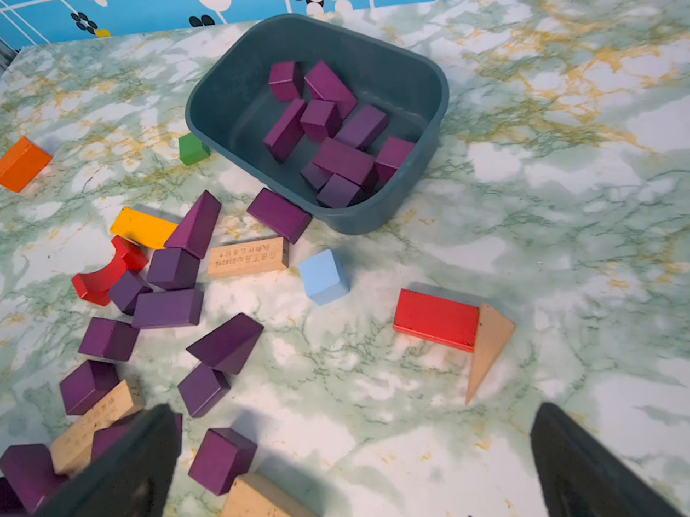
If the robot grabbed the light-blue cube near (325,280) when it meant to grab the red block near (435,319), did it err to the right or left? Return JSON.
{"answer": "left"}
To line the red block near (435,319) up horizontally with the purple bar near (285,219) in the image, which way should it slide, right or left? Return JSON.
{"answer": "left"}
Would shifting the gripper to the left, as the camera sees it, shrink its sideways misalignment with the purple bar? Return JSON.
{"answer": "yes"}
